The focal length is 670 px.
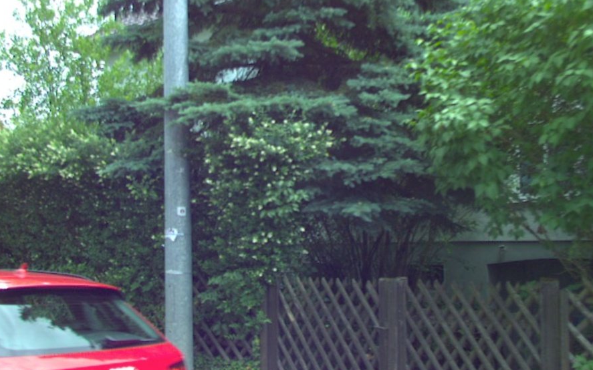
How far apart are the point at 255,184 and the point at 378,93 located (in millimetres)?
1541

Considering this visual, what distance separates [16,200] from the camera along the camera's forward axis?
8.71 metres

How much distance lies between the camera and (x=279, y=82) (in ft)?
24.0

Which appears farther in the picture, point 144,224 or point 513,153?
point 144,224

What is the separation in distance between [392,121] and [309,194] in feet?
3.56

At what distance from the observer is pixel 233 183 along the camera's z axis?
693 cm

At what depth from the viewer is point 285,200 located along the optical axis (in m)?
6.62

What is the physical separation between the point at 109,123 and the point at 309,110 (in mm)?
2393

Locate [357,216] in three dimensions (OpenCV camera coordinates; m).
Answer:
(0.60, 0.32, 7.05)

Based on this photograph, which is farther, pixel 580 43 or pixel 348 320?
pixel 348 320

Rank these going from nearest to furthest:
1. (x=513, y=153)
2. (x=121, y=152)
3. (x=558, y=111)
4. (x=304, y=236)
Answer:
(x=513, y=153), (x=558, y=111), (x=304, y=236), (x=121, y=152)

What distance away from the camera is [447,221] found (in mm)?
9054

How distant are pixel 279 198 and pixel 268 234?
0.39 meters

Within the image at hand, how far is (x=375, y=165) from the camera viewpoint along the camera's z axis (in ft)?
22.6

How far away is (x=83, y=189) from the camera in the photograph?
802 centimetres

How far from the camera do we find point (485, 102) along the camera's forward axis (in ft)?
18.0

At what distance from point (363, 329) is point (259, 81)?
2.75 meters

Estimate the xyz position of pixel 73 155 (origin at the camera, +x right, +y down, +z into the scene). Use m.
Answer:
(-2.64, -0.36, 7.69)

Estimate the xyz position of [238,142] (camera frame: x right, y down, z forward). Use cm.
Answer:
(-60, -42, 684)

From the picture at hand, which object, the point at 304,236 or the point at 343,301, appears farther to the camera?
the point at 304,236

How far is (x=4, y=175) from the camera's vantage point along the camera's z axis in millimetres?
8367

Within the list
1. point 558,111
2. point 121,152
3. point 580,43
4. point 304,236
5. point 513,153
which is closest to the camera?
point 580,43

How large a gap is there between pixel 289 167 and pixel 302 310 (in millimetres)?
1420
